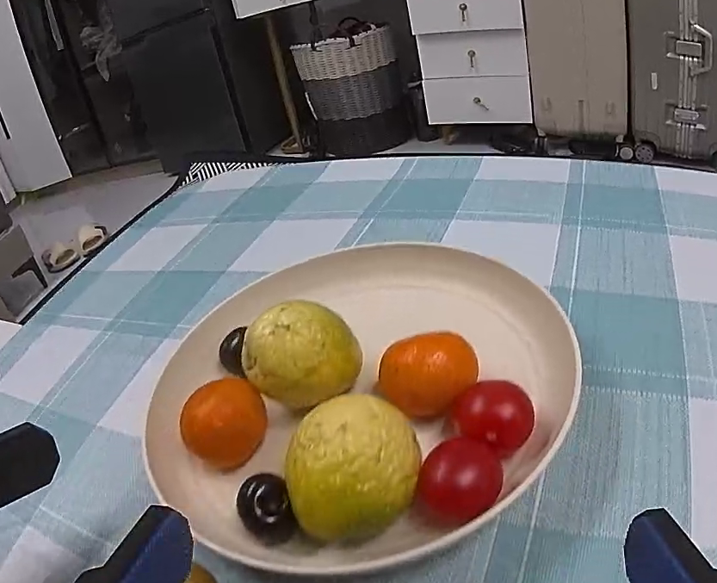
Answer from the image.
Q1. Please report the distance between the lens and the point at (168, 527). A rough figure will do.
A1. ~9 centimetres

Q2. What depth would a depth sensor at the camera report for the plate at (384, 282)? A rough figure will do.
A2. ~30 centimetres

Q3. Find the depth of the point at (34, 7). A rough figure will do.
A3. ~203 centimetres

